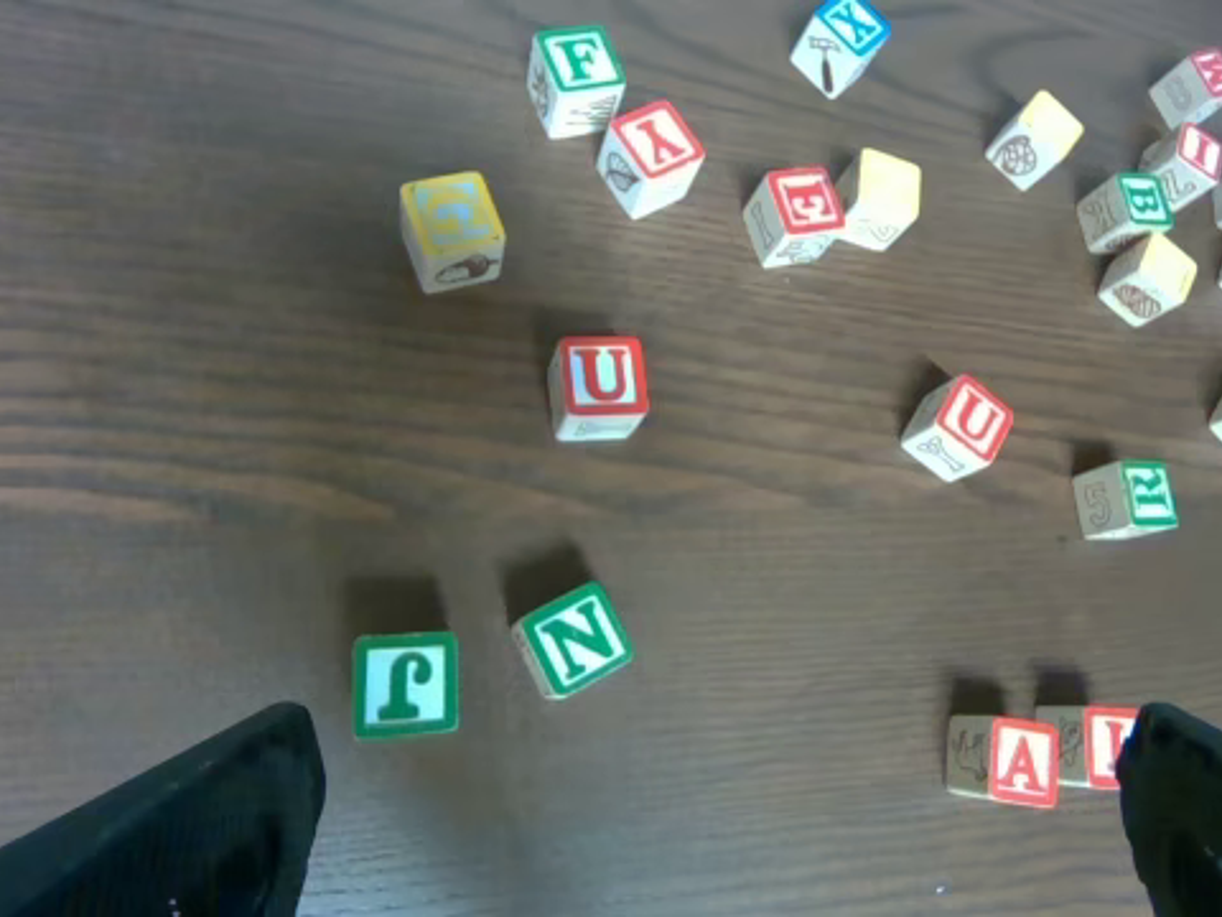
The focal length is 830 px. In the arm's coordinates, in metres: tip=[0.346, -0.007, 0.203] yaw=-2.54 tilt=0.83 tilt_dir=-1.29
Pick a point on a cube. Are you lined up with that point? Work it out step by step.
Cube: at (406, 663)
Where the gripper would land if it went straight down: (510, 741)
Gap right in the picture ≈ -0.036 m
Gap up in the picture ≈ 0.021 m
Picture right, in the arm's axes = (cos(yaw), sin(yaw)) = (cos(-2.54), sin(-2.54)) = (-0.824, -0.566)
Picture up, in the arm's axes = (-sin(yaw), cos(yaw)) = (0.566, -0.824)
Move = gap right × picture right + gap up × picture up = -0.036 × (-0.824, -0.566) + 0.021 × (0.566, -0.824) = (0.042, 0.003) m
Target = tip + move = (0.346, -0.007) + (0.042, 0.003) = (0.388, -0.004) m
Distance to move = √(0.042² + 0.003²) = 0.042 m
Lined up (within 0.02 m)? 0.042 ≥ 0.02, so no
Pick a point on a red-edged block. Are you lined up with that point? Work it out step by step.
Red-edged block: at (1022, 737)
Where the gripper would land if it went straight down: (510, 741)
Gap right in the picture ≈ 0.187 m
Gap up in the picture ≈ 0.002 m
Picture right, in the arm's axes = (cos(yaw), sin(yaw)) = (cos(-2.54), sin(-2.54)) = (-0.824, -0.566)
Picture up, in the arm's axes = (-sin(yaw), cos(yaw)) = (0.566, -0.824)
Move = gap right × picture right + gap up × picture up = 0.187 × (-0.824, -0.566) + 0.002 × (0.566, -0.824) = (-0.153, -0.107) m
Target = tip + move = (0.346, -0.007) + (-0.153, -0.107) = (0.193, -0.114) m
Distance to move = √((-0.153)² + (-0.107)²) = 0.187 m
Lined up (within 0.02 m)? 0.187 ≥ 0.02, so no
